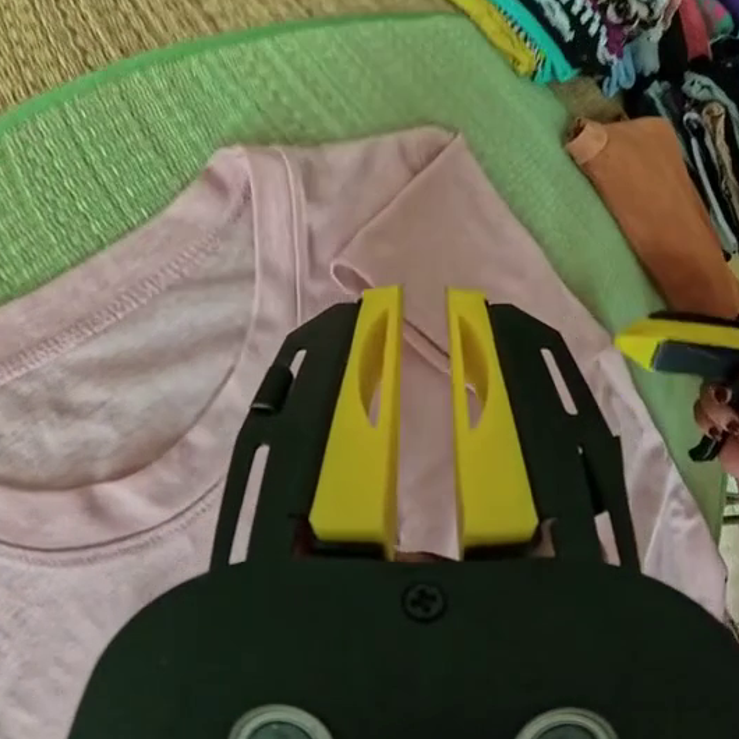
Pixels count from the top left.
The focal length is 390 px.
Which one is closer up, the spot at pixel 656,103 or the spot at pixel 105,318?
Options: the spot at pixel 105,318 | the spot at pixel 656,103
the spot at pixel 105,318
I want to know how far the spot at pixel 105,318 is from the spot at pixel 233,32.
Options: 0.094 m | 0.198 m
0.198 m
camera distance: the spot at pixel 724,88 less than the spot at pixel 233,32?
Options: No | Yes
No
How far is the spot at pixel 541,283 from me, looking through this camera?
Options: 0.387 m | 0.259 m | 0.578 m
0.259 m
